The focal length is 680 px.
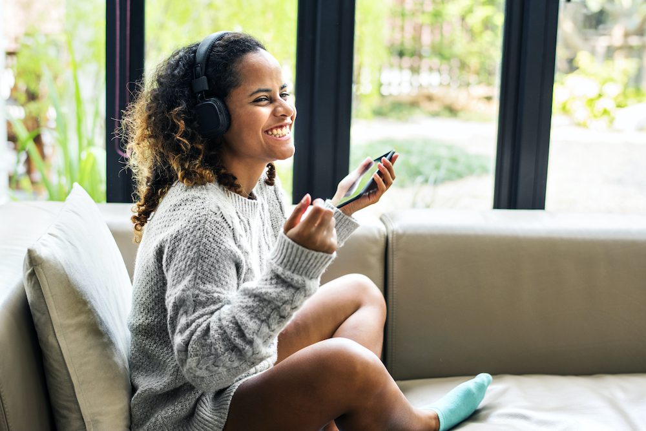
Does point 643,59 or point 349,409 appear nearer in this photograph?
point 349,409

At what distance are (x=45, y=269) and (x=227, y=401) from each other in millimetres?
402

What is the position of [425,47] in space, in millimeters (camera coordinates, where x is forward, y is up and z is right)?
(2279, 560, 341)

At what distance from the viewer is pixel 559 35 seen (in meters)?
2.30

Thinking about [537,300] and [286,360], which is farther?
[537,300]

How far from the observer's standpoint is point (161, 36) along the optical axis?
216 cm

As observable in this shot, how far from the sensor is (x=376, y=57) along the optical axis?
7.42ft

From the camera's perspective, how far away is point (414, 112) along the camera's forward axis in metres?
2.30

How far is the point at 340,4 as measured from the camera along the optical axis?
2176mm

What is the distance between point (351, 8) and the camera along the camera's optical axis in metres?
2.18

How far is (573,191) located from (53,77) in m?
1.78

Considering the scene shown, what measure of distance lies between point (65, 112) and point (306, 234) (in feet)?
4.39

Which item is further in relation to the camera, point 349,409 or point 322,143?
point 322,143

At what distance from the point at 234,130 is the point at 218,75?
0.11 m

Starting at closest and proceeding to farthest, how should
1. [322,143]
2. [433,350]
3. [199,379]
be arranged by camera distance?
[199,379] → [433,350] → [322,143]

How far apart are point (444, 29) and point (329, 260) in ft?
4.50

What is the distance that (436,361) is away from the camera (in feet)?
6.19

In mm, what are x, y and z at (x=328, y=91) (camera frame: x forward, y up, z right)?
(2211, 401, 18)

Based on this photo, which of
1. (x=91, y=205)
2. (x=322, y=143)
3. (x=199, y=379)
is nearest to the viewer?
(x=199, y=379)

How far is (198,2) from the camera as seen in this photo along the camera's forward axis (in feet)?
7.04

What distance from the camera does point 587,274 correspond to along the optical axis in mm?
1914

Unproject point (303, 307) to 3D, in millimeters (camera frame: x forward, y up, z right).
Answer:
(1657, -224, -48)

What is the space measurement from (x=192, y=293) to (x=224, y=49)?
0.51 m
